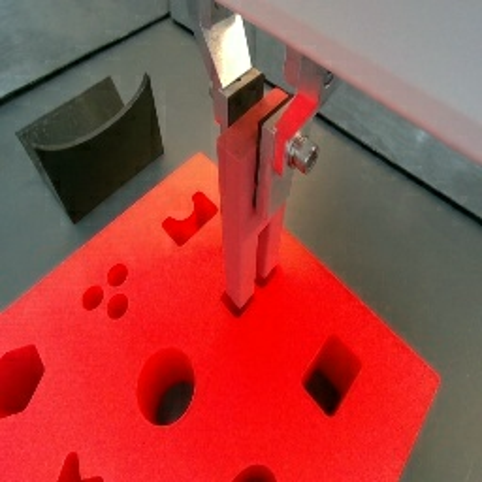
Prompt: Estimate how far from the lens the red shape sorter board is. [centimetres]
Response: 18.5 centimetres.

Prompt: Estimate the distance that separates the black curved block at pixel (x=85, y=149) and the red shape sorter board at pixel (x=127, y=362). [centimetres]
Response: 17.4 centimetres.

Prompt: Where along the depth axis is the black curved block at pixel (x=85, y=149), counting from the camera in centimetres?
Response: 28.1 centimetres.

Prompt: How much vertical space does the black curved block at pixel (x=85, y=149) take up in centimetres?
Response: 6.7 centimetres.

